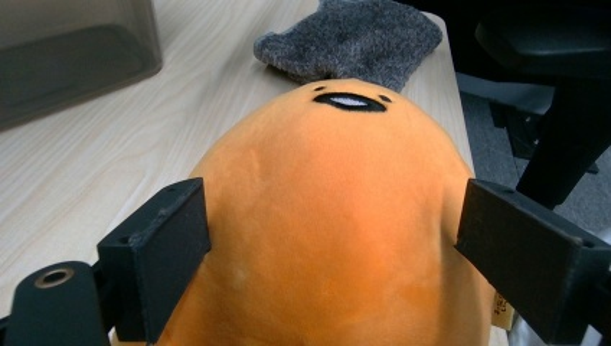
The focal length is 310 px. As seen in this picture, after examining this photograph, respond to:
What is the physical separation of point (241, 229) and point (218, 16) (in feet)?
1.161

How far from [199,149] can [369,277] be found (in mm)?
184

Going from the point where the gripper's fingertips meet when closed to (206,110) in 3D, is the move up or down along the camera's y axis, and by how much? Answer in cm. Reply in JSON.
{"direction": "up", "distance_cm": 5.8}

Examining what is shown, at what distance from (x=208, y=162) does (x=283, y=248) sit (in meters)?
0.043

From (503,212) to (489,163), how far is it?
1204 millimetres

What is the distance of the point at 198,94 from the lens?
0.268 m

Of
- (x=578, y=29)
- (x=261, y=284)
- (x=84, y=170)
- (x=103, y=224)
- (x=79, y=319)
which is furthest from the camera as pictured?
(x=578, y=29)

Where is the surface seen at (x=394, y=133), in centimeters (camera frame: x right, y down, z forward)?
(2.7, -1.1, 9.2)

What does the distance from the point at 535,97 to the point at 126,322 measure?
1545mm

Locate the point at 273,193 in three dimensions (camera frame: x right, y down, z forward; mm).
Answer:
(-8, 6, 82)

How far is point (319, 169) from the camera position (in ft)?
0.266

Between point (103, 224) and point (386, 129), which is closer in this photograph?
point (386, 129)

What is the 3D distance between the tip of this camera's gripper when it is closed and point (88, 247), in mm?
151

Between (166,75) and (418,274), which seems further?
(166,75)

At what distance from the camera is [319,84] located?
116mm

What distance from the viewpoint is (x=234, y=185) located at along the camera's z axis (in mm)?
89

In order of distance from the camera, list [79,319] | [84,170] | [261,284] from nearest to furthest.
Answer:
[79,319] < [261,284] < [84,170]

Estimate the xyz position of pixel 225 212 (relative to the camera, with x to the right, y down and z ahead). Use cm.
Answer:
(-2.2, 1.1, 8.7)

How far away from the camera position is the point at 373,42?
297 millimetres

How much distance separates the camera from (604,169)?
108.6 cm

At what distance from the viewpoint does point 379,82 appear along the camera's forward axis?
274 millimetres

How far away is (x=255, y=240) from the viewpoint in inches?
3.11

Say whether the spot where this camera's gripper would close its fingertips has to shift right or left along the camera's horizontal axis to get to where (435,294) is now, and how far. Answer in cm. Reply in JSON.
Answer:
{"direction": "right", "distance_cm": 2.3}

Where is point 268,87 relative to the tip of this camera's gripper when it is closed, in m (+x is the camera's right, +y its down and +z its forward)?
(-0.042, -0.083, 0.168)

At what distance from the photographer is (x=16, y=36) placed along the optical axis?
0.199 m

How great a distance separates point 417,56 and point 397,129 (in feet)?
0.812

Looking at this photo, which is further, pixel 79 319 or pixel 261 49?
pixel 261 49
